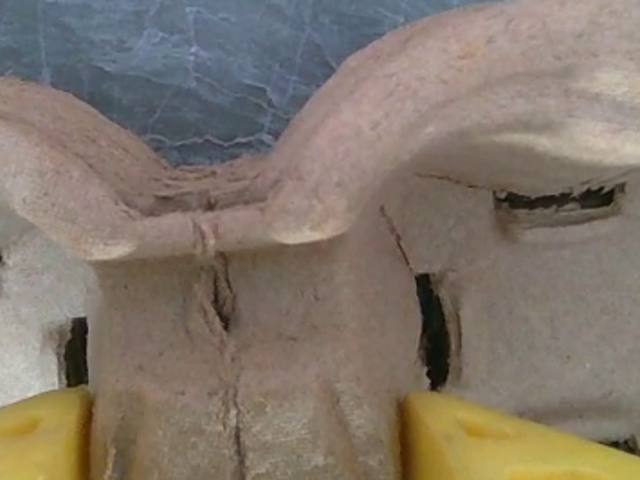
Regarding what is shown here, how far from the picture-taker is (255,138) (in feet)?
0.47

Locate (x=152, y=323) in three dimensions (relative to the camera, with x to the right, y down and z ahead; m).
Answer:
(-0.019, 0.009, 0.080)

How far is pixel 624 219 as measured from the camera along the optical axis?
4.74 inches

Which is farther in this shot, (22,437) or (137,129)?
(137,129)

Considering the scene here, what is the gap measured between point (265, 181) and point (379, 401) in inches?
1.18

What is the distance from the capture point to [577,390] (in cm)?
12.5

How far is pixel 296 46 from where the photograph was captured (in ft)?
0.46

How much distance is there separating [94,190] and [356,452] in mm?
42

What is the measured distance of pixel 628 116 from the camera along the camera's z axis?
79 millimetres

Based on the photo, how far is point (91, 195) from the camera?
0.245 feet

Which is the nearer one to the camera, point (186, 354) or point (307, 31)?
point (186, 354)

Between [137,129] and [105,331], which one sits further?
[137,129]

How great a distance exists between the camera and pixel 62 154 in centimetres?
7.5

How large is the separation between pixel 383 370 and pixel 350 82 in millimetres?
37

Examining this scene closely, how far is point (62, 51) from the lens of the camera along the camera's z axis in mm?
139

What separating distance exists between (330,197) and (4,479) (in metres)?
0.04

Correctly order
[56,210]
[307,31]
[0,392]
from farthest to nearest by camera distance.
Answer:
1. [307,31]
2. [0,392]
3. [56,210]

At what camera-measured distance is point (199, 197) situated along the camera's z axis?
0.269 feet

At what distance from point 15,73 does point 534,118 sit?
0.11 metres

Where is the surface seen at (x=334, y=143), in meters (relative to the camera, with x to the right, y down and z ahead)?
(0.001, -0.010, 0.075)

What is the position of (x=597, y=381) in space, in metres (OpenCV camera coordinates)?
(0.046, 0.023, 0.125)

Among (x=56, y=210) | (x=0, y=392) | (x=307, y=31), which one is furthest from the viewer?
(x=307, y=31)

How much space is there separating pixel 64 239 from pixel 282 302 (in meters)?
0.03
